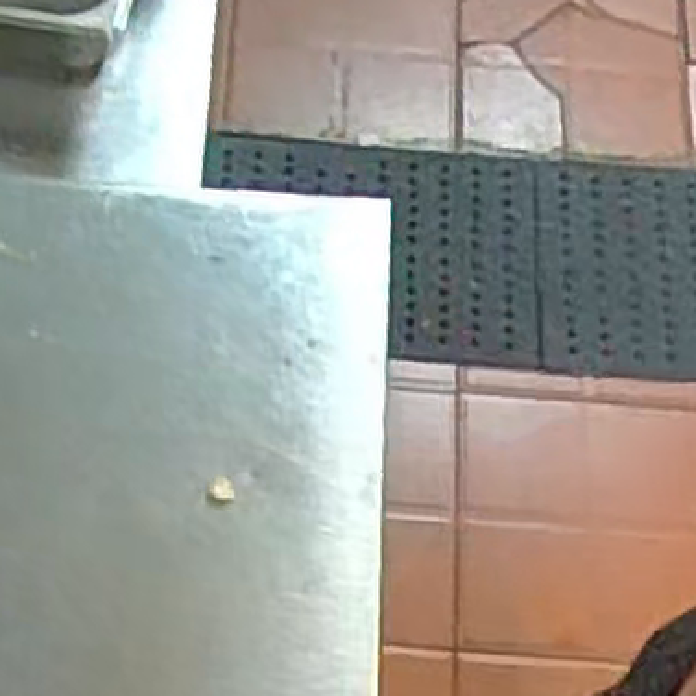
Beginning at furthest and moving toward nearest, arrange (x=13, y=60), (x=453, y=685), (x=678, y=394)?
(x=678, y=394) > (x=453, y=685) > (x=13, y=60)

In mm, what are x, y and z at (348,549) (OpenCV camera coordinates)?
(0, 98, 666)

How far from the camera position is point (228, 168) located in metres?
1.679

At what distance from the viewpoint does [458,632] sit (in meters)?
1.435

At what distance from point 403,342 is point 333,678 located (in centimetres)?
102.7

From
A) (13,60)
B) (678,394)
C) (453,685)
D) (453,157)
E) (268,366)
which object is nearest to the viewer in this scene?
(268,366)

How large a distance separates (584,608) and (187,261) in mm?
865

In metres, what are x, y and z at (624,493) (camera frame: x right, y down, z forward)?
(0.301, 0.159, 1.522)

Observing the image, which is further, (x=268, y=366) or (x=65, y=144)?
(x=65, y=144)

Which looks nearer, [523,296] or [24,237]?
[24,237]

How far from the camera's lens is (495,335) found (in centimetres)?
168.0

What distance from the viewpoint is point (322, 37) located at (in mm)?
1724

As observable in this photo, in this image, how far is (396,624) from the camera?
1425 millimetres

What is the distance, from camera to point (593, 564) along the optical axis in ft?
4.895

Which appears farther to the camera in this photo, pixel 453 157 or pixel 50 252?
pixel 453 157

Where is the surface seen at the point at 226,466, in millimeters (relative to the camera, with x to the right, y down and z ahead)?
(-62, 61, 693)

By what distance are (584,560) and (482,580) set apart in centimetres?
11.4

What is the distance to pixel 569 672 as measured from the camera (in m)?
1.427

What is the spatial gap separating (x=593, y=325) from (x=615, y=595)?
362mm

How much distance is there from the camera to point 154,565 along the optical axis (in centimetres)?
67.3

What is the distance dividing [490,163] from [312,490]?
1133mm

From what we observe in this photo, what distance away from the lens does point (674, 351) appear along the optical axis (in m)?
1.677

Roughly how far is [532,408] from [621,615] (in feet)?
0.795
